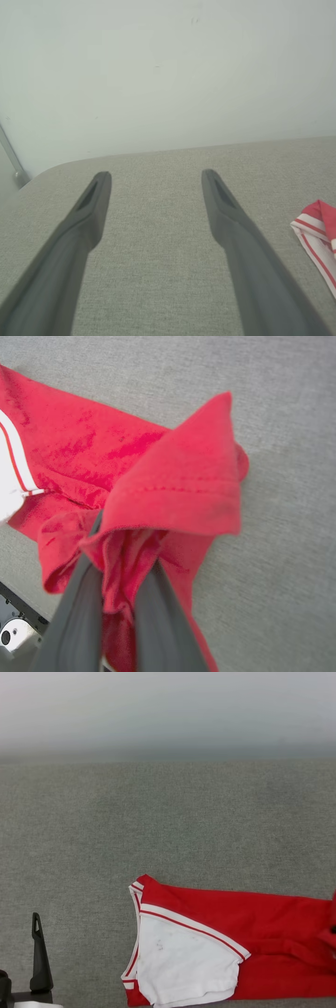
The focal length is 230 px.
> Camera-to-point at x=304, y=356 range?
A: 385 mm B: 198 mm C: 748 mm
B: 198 mm
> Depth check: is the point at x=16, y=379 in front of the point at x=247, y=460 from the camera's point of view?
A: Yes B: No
B: No
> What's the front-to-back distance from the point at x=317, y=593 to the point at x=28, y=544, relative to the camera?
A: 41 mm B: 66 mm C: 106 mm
A: 41 mm
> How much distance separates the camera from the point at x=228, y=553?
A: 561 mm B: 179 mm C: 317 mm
B: 179 mm
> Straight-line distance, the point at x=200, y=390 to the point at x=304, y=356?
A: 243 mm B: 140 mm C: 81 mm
C: 81 mm
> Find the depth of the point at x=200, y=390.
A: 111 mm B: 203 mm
B: 203 mm
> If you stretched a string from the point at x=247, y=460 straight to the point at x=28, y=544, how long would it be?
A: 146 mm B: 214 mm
B: 214 mm
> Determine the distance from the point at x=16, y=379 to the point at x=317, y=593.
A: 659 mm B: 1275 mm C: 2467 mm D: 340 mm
D: 340 mm
